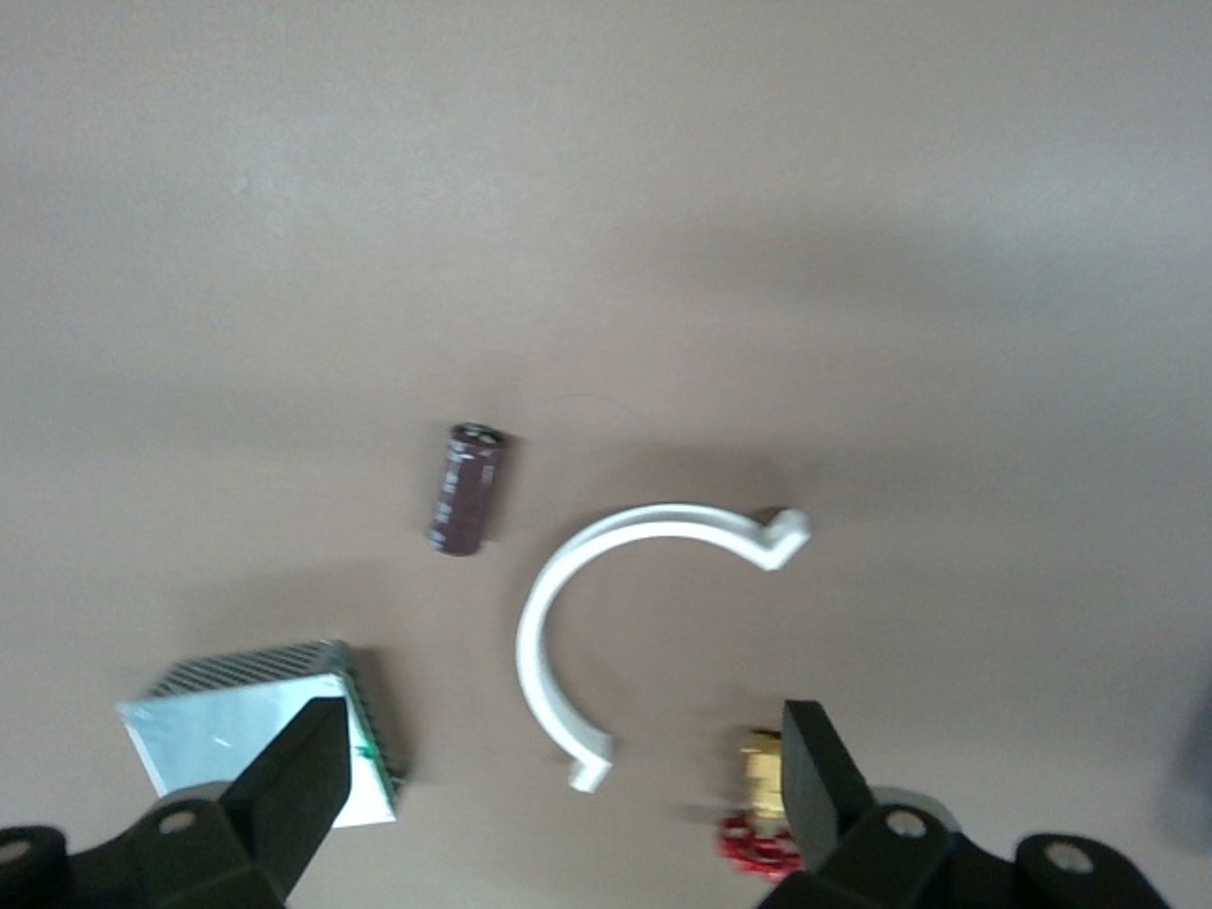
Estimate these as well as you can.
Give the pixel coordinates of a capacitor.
(468, 487)
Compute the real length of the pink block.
not in the image
